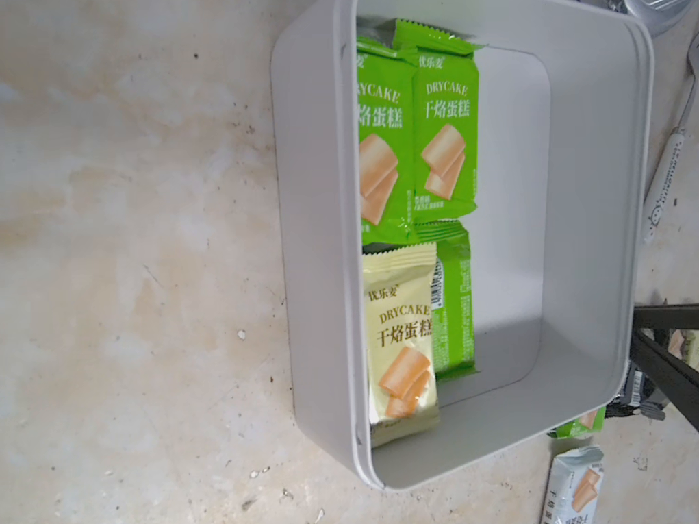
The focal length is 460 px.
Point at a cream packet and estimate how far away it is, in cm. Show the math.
Location: (397, 271)
Opposite edges: (399, 248), (402, 436)
Size in the image = √((402 - 399)² + (436 - 248)²) = 188 px
Actual size ≈ 8.2 cm
Distance from the camera = focal length · actual size / size in the image = 460 · 8.2 / 188 = 20.1 cm
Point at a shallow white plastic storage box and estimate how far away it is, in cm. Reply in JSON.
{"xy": [566, 54], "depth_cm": 23.8}
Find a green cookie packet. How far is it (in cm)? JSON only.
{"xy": [448, 71], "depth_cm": 20.8}
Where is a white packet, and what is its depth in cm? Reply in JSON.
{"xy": [575, 468], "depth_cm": 33.3}
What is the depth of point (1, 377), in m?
0.162
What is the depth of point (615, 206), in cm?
23.7
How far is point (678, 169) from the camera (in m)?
0.363
